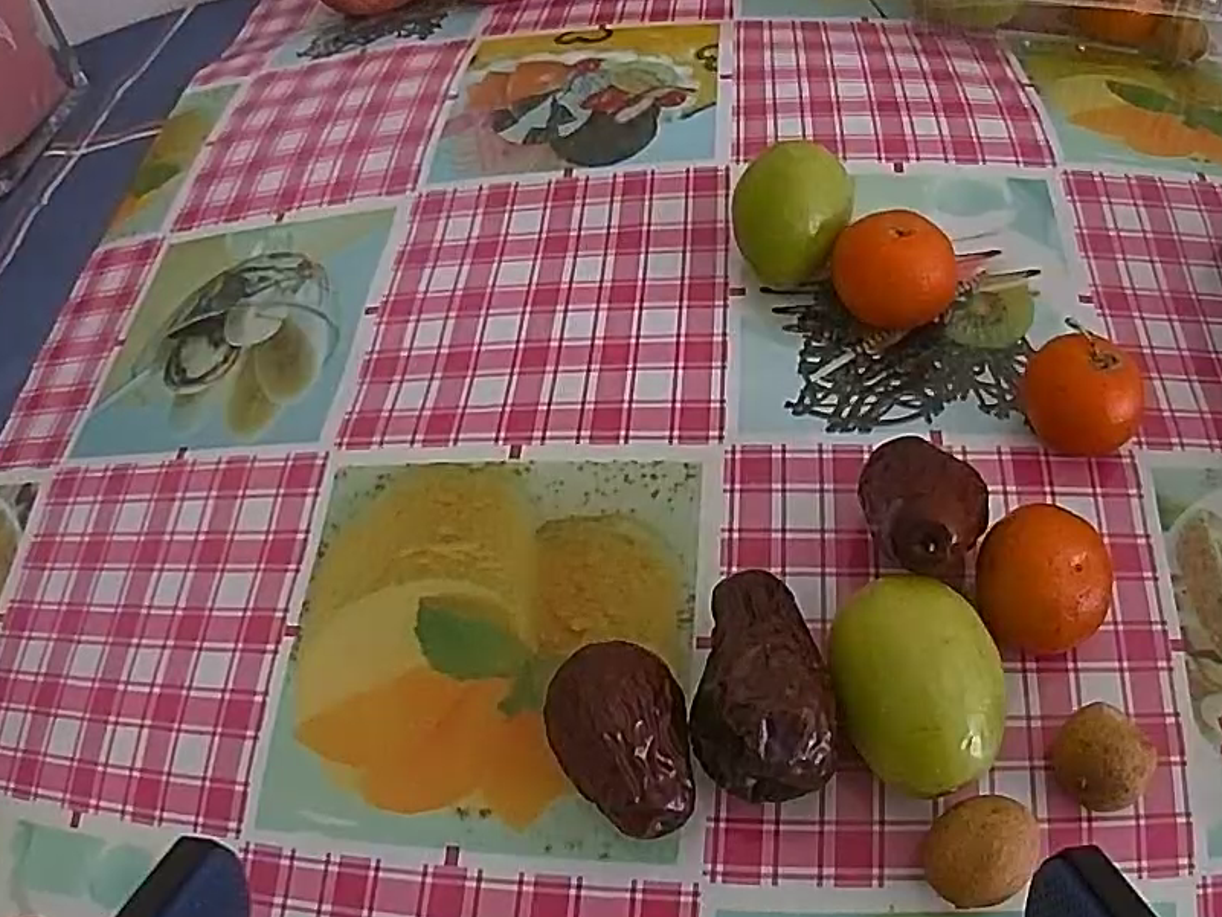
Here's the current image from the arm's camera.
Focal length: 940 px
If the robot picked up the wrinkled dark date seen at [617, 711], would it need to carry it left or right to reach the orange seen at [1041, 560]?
right
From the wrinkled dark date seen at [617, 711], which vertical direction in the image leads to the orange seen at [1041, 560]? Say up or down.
up
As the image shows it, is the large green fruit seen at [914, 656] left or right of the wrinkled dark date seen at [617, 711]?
right
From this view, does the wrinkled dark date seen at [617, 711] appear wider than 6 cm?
no
